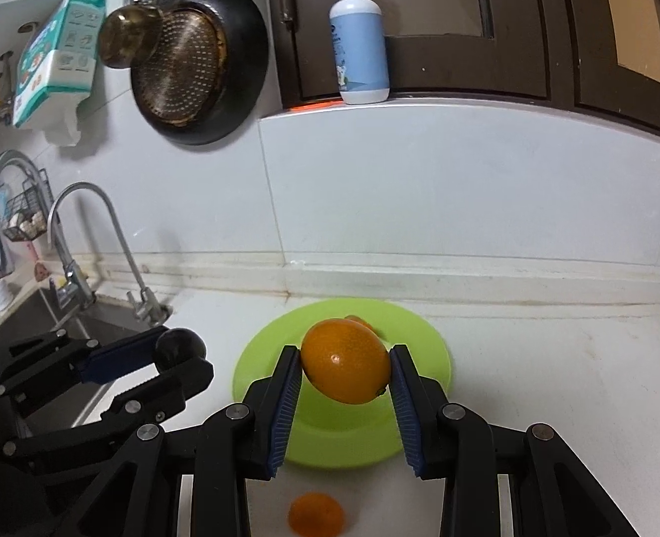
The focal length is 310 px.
Question: distance camera the soap bottle located at 360,48
Measure in cm.
Answer: approximately 26.9 centimeters

Question: distance camera the pan located at 195,61
Measure in cm.
Answer: approximately 26.7 centimeters

Question: distance camera the surface at 428,152
Measure in cm.
Answer: approximately 30.7 centimeters

Question: distance camera the surface at 290,264
Measure in cm.
Answer: approximately 43.2 centimeters

Question: distance camera the green plate located at 419,347
Measure in cm.
Answer: approximately 30.2 centimeters

